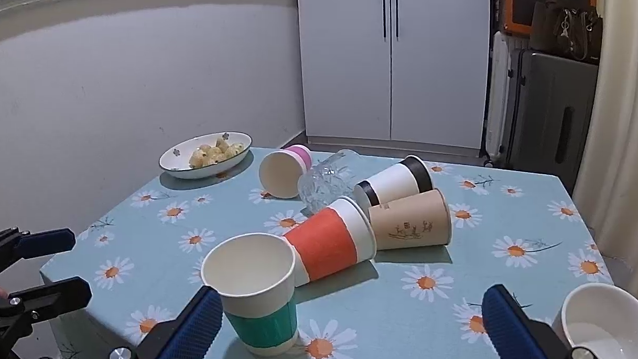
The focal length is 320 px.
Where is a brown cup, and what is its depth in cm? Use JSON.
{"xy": [416, 220], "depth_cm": 35.0}
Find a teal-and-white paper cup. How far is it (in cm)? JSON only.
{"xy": [250, 270], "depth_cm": 26.1}
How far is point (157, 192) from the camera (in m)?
0.54
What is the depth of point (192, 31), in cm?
90.7
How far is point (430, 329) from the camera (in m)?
0.28
